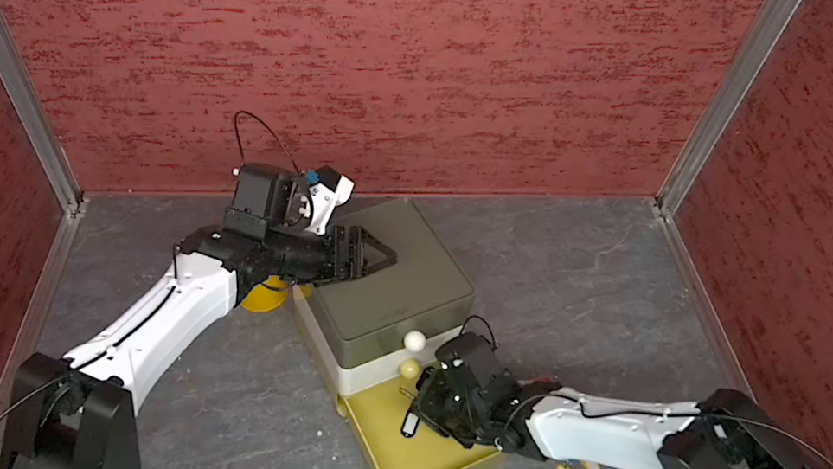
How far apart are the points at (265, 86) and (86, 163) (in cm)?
40.7
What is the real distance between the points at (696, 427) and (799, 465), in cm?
7.2
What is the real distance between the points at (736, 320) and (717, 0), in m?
0.53
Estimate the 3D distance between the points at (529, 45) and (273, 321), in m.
0.61
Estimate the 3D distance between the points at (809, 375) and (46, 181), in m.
1.31
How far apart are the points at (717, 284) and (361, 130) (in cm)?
70.3
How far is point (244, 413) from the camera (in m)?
0.95
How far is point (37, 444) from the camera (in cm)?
48.2
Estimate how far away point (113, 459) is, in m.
0.47
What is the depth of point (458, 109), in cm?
111.2
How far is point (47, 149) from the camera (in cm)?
114.4
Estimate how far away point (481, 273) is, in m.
1.12
